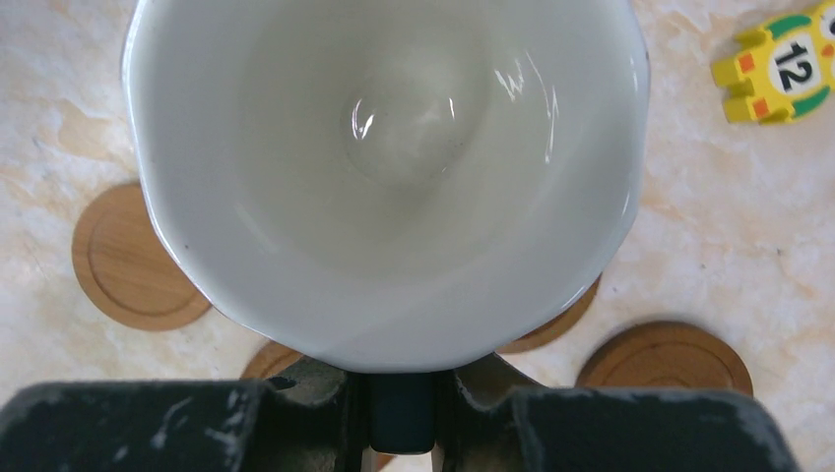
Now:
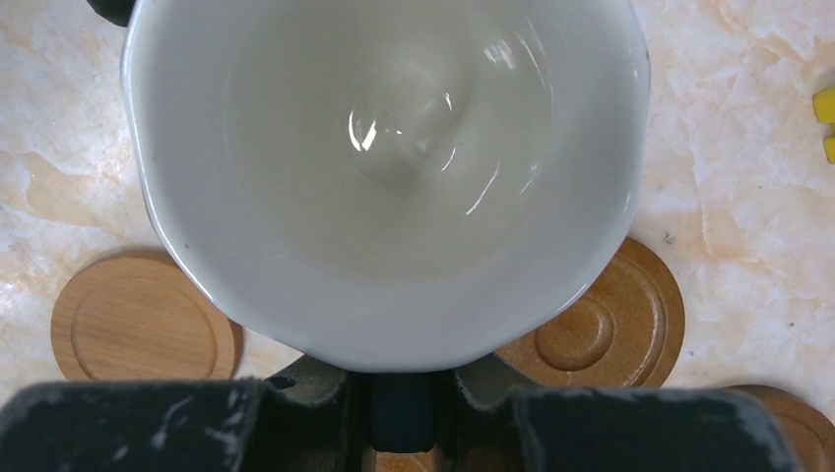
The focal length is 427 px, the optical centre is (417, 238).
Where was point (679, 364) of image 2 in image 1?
[603, 297]
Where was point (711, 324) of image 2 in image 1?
[631, 263]
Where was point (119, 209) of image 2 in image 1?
[131, 148]
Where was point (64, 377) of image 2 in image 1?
[80, 289]
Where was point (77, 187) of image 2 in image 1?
[97, 128]
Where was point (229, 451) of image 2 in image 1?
on the gripper
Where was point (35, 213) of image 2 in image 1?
[64, 150]
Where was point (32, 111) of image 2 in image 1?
[65, 65]
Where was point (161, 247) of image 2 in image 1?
hidden
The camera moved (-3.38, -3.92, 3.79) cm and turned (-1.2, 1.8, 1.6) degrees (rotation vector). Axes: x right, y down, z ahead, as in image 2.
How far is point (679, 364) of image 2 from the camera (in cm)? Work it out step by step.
Match in image 1: (603, 297)
Lens distortion: small
With the camera's turn undone = (603, 297) rotated by (1.2, -1.8, -1.6) degrees = (588, 282)
Disparity in x = 588 − 679 = -91 px
Pixels from centre = 588 − 417 = 171 px
Depth = (focal length × move right − pixels from centre × move ahead) / disparity = (427 × (-3.38) − 171 × 3.79) / (-91) = (-1443.26 − 648.09) / (-91) = -2091.35 / (-91) = 23.0 cm
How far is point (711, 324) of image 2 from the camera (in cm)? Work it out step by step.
Match in image 1: (631, 263)
Lens distortion: small
With the camera's turn undone = (631, 263) rotated by (1.2, -1.8, -1.6) degrees = (615, 248)
Disparity in x = 615 − 711 = -96 px
Pixels from centre = 615 − 417 = 198 px
Depth = (focal length × move right − pixels from centre × move ahead) / disparity = (427 × (-3.38) − 198 × 3.79) / (-96) = (-1443.26 − 750.42) / (-96) = -2193.68 / (-96) = 22.9 cm
